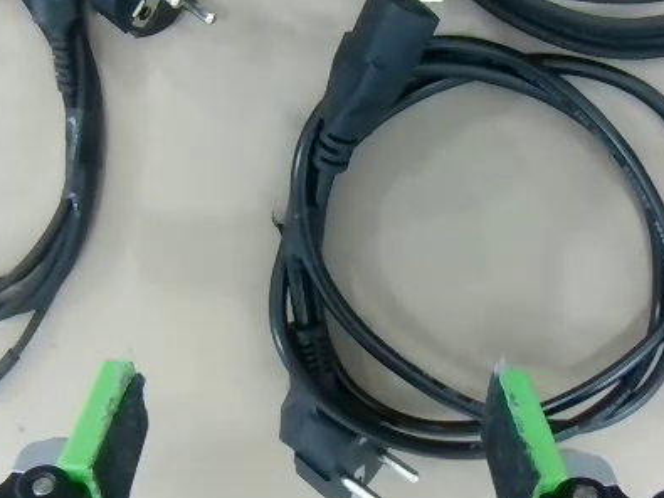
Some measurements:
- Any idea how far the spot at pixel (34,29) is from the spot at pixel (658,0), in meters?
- Best guess: 0.225 meters.
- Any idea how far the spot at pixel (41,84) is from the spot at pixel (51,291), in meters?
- Best guess: 0.081 meters.
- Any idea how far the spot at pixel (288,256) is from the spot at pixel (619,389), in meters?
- Best guess: 0.133 meters.
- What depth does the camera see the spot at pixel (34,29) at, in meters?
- It's about 0.206 meters away.
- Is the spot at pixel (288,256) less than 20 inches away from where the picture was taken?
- Yes
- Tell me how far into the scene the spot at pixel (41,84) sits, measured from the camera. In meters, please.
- The depth is 0.213 meters.
